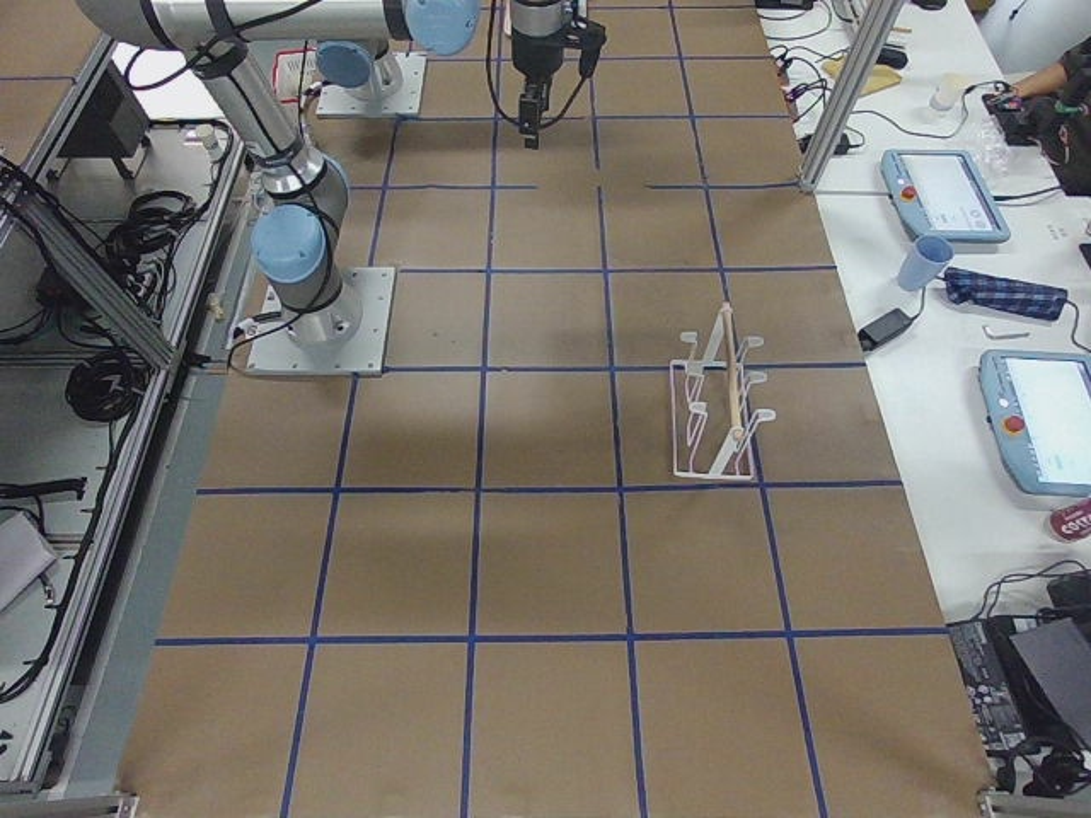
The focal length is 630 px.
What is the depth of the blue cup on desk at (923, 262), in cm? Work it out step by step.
Opposite edges: (902, 287), (944, 238)
Real span ≈ 13.0 cm
Span in pixels = √((944 − 902)² + (287 − 238)²) = 65 px
Depth = focal length × real span / span in pixels = 630 × 13.0 / 65 = 126.0 cm
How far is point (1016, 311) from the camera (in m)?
1.318
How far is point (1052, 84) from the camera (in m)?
1.827
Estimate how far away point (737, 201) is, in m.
1.394
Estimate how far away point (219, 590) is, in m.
0.982
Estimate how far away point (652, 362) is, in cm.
118.4
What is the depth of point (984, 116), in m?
1.648
